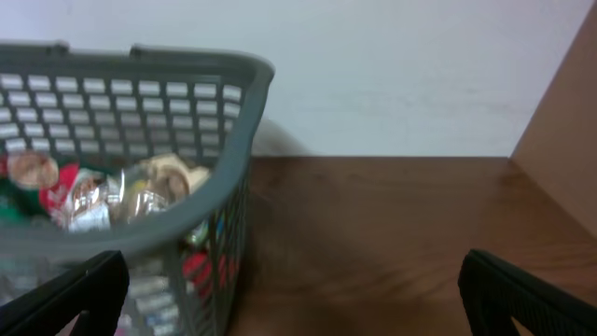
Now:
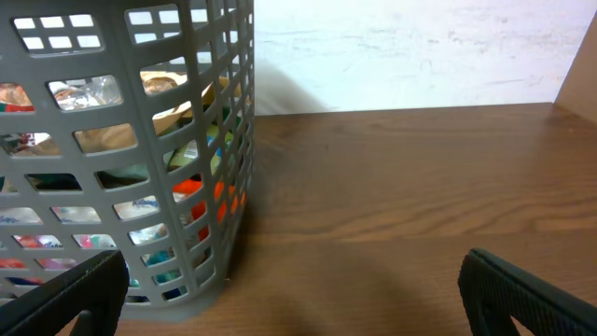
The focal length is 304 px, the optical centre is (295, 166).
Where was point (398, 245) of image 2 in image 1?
[362, 307]
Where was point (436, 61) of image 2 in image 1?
[411, 119]
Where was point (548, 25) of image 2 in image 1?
[509, 97]
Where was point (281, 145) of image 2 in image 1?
[270, 194]
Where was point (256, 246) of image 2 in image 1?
[248, 305]
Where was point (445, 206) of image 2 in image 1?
[404, 270]
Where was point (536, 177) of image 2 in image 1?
[482, 243]
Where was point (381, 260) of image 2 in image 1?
[348, 323]
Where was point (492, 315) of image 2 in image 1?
on the gripper
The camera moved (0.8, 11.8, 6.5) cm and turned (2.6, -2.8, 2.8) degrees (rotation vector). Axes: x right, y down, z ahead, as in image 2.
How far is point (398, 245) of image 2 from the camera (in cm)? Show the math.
Match in image 1: (362, 307)
Lens distortion: small
Without the rotation = (362, 307) rotated by (-2.6, 2.8, -2.8) degrees = (387, 322)
Shift in y = 322 − 245 = 77 px
Pixels from centre = 322 − 166 = 156 px
Depth = (focal length × move down − pixels from centre × move ahead) ÷ shift = (304 × 11.8 − 156 × 6.5) ÷ 77 = (3587.2 − 1014) ÷ 77 = 2573.2 ÷ 77 = 33.4 cm
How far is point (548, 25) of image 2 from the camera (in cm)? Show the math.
Match in image 1: (509, 97)
Lens distortion: small
Without the rotation = (509, 97) rotated by (-2.6, 2.8, -2.8) degrees = (526, 98)
Shift in y = 98 − 25 = 73 px
Pixels from centre = 98 − 166 = -68 px
Depth = (focal length × move down − pixels from centre × move ahead) ÷ shift = (304 × 11.8 − (-68) × 6.5) ÷ 73 = (3587.2 − (-442)) ÷ 73 = 4029.2 ÷ 73 = 55.2 cm
